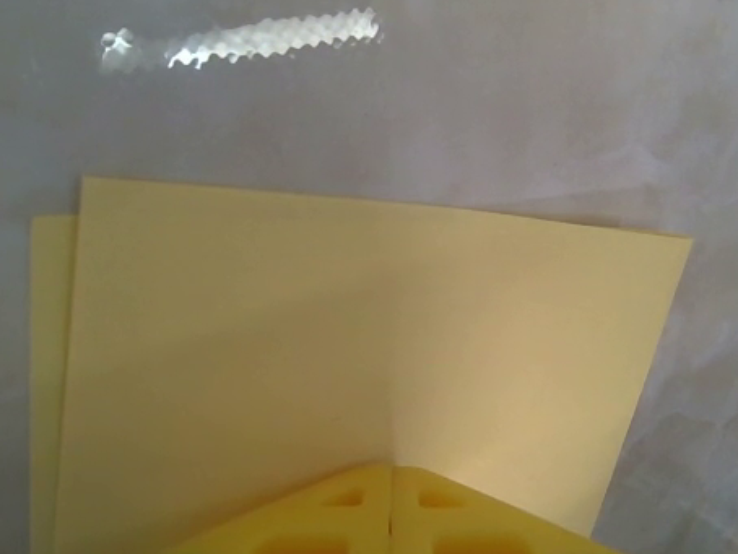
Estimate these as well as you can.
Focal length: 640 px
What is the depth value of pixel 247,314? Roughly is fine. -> around 7 centimeters
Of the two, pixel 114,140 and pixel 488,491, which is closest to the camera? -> pixel 114,140
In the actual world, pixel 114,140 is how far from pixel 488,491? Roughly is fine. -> around 8 centimeters
